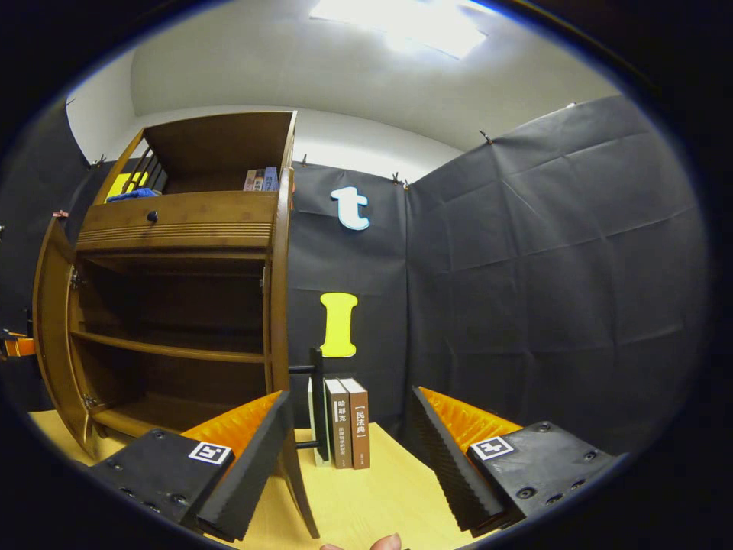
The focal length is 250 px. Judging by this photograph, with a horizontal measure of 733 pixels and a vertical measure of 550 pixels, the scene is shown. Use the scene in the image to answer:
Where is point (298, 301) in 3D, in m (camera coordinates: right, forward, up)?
(-0.303, 1.053, -0.133)

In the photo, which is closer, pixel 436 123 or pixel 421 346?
pixel 421 346

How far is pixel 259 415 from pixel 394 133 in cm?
272.7

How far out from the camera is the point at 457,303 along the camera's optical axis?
97.3 centimetres

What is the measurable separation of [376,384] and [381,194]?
1184mm

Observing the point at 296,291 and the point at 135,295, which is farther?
the point at 296,291

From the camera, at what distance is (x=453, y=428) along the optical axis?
85mm

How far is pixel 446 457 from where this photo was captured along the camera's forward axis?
0.067 m

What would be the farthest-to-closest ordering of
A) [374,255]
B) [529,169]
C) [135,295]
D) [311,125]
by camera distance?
[311,125], [374,255], [529,169], [135,295]

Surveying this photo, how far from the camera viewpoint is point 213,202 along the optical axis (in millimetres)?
443

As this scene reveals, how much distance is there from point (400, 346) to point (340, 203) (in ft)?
2.932

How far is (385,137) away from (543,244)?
2033 mm

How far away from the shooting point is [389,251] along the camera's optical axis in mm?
1281

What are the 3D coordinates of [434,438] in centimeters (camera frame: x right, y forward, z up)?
(3.3, 8.4, -8.3)

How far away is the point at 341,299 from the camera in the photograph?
1.125 metres

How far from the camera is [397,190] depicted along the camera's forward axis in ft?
4.749

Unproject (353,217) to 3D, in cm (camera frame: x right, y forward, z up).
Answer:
(-6.6, 124.0, 34.0)

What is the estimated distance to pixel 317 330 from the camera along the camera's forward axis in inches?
41.50

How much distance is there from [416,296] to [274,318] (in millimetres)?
1089

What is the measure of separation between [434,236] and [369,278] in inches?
15.82

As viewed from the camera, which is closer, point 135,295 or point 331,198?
point 135,295

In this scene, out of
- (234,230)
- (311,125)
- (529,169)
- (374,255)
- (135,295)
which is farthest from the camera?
(311,125)

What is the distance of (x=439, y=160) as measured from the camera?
225.2 cm
